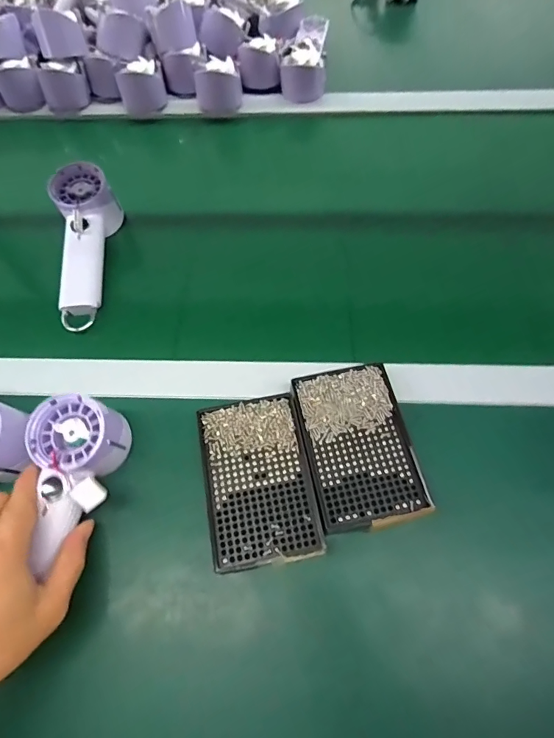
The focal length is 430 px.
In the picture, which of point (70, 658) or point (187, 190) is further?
point (187, 190)

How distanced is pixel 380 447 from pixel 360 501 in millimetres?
50

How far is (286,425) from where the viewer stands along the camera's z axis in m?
0.38

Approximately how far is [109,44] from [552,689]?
87.4cm

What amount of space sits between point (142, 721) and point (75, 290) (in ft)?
1.29

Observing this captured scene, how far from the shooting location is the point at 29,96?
0.63 m

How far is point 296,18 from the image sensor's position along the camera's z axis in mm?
651

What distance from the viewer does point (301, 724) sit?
0.35 metres

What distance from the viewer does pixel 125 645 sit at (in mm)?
341

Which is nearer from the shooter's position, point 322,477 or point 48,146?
point 322,477

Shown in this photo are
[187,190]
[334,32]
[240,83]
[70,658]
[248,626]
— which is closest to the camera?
[70,658]

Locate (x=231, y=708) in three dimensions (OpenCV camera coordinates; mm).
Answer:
(-37, 278, 350)

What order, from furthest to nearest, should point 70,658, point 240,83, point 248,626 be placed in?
point 240,83 > point 248,626 > point 70,658

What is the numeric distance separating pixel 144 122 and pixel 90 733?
0.73m

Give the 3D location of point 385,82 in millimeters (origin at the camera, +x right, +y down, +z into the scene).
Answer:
(214, -561, 842)

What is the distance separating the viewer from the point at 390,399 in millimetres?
387

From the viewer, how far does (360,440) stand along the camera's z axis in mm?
378

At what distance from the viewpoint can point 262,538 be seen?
0.34 meters

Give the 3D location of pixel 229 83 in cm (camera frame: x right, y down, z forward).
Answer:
(-6.6, -39.3, 59.0)

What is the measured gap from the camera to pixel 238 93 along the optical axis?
1.992 feet

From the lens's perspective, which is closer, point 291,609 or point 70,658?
point 70,658

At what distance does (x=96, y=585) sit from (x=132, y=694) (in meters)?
0.09

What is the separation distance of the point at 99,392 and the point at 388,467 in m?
0.28
